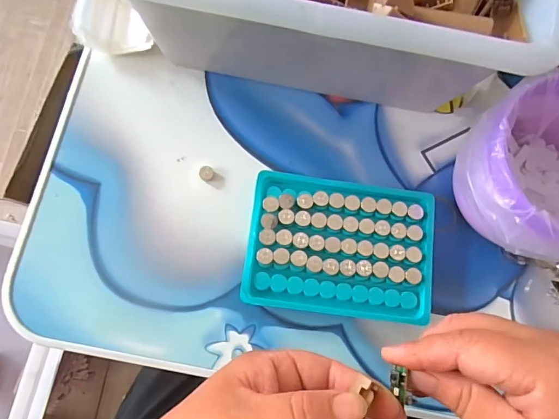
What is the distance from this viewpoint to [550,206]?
291 millimetres

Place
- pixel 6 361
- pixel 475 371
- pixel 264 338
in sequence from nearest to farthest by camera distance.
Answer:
pixel 475 371
pixel 264 338
pixel 6 361

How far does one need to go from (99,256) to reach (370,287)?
195mm

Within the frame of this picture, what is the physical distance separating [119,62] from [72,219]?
0.426 feet

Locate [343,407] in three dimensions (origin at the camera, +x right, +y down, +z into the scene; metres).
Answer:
(0.029, 0.091, 0.186)

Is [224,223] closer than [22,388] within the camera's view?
Yes

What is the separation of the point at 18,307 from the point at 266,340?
17.3 centimetres

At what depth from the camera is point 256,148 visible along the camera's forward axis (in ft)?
1.05

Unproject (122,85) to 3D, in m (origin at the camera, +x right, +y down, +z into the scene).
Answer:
(-0.125, -0.098, 0.320)

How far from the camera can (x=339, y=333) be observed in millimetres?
291

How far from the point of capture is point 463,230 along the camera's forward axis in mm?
312

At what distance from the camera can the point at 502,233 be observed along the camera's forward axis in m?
0.26

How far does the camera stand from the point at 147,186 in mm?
305

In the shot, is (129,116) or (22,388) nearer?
(129,116)

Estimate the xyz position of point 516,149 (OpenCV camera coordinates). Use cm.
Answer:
(17.7, -4.5, 30.1)

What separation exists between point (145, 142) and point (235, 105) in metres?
0.08

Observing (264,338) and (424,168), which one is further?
(424,168)

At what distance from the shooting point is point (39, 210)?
0.29 metres

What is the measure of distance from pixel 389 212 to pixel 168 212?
16.4 centimetres

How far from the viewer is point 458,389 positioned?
0.20m

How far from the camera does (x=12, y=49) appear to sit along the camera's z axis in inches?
35.55

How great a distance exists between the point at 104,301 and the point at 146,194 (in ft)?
0.27

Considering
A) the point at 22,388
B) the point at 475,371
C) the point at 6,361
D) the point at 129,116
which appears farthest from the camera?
the point at 6,361
